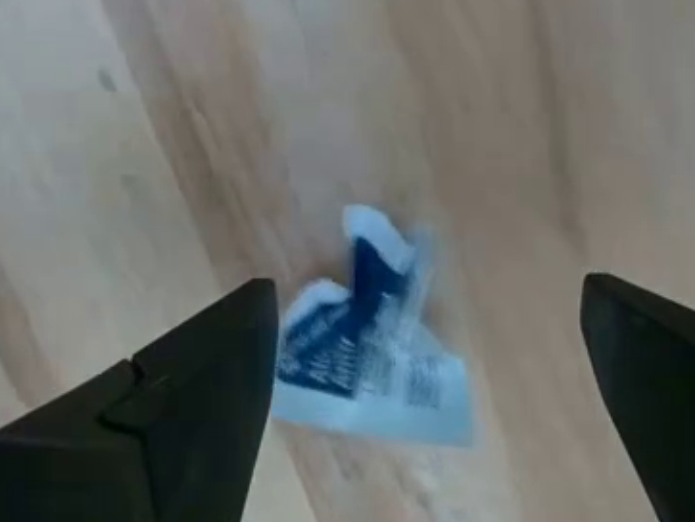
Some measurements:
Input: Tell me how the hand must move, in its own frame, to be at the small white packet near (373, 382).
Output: 0.9 cm left, 2.4 cm down and 0.8 cm forward
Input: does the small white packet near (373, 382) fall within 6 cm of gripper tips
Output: yep
